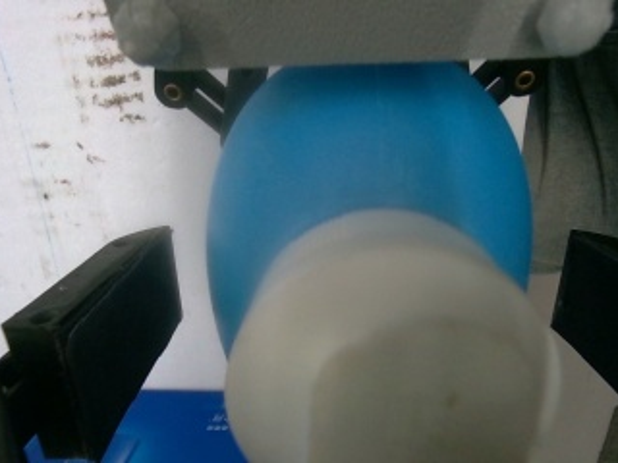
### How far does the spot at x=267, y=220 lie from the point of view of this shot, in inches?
Measured from the camera, the spot at x=267, y=220 is 3.6in away.

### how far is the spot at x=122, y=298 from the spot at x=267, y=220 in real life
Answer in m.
The distance from the spot at x=267, y=220 to the spot at x=122, y=298 is 0.034m.

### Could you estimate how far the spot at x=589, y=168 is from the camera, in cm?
The spot at x=589, y=168 appears at a camera distance of 34.9cm.

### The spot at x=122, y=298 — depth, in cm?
The camera is separated from the spot at x=122, y=298 by 8.9cm.

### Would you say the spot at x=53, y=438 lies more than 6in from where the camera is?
No

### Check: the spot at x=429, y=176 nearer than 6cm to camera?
No

